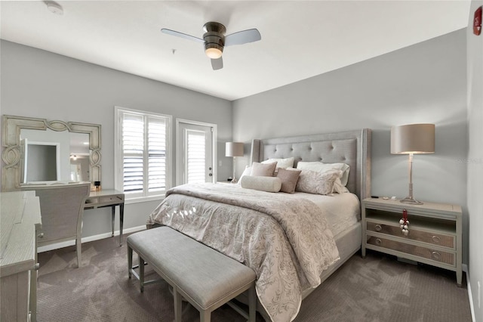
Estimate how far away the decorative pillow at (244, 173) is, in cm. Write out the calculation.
Endpoints: (250, 166), (240, 185)
Physical size ≈ 39.1 cm
Size in the image = √((250 − 240)² + (185 − 166)²) = 21 px
Focal length ≈ 210 px
Distance = focal length × physical size ÷ size in the image = 210 × 39.1 ÷ 21 = 391.0 cm
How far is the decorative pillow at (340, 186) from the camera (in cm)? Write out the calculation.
Endpoints: (338, 177), (338, 193)
Physical size ≈ 22.0 cm
Size in the image = 193 − 177 = 16 px
Distance = focal length × physical size ÷ size in the image = 210 × 22.0 ÷ 16 = 288.8 cm
